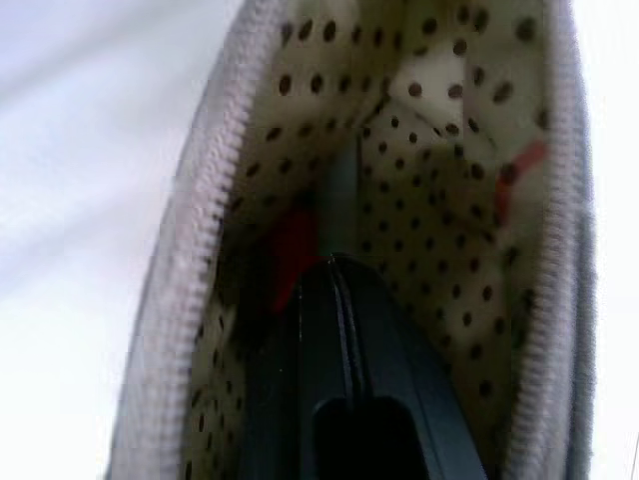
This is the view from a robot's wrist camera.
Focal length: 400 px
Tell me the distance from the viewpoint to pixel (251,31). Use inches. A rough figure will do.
Approximately 2 in.
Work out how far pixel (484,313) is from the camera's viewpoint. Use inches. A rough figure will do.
Approximately 3 in.
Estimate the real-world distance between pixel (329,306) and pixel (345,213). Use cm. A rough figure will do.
Approximately 5 cm.
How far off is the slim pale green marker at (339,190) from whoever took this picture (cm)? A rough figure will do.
Approximately 12 cm.
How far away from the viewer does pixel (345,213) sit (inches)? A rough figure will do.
Approximately 5 in.
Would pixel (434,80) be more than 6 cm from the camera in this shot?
Yes.
